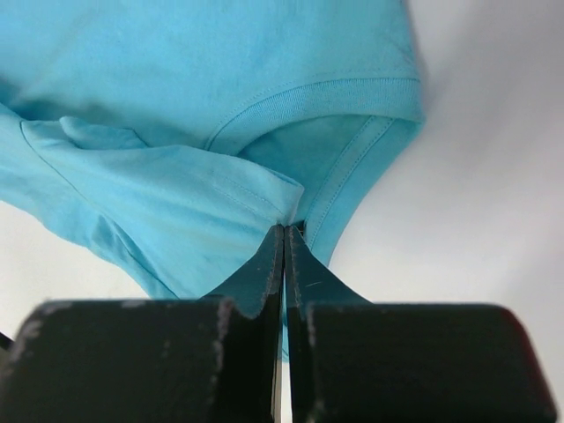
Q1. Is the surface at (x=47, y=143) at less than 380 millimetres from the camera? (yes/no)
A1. yes

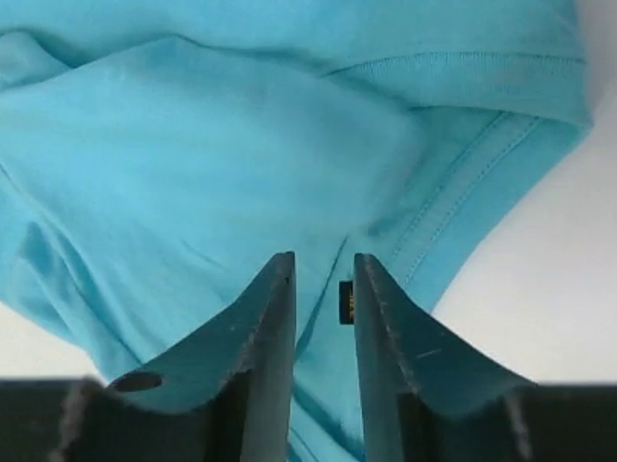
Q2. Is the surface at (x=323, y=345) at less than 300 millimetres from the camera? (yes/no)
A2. yes

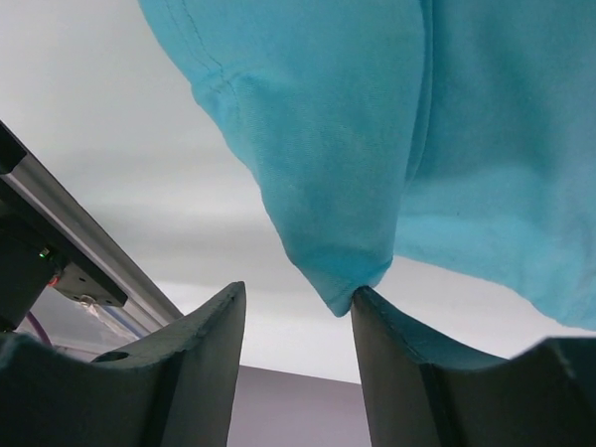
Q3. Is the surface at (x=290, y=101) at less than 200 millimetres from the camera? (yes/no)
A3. yes

